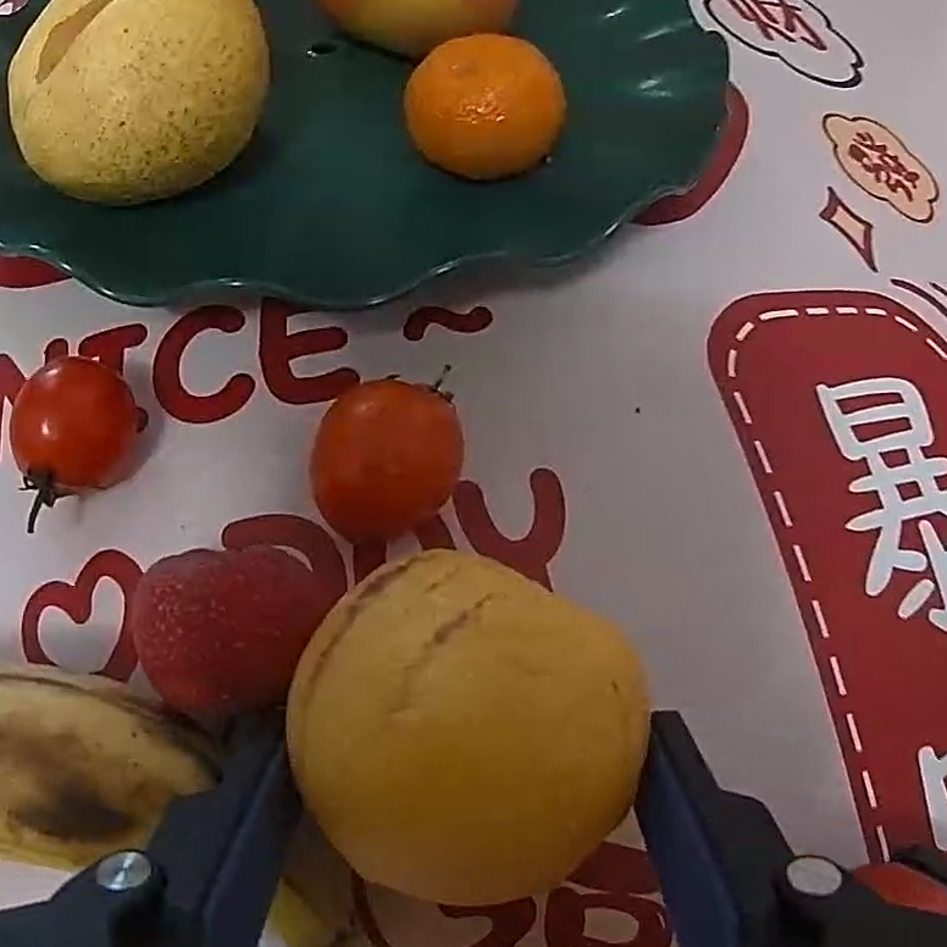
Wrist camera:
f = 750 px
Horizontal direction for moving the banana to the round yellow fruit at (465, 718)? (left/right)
right
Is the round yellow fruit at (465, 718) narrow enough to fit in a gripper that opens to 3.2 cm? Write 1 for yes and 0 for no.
0
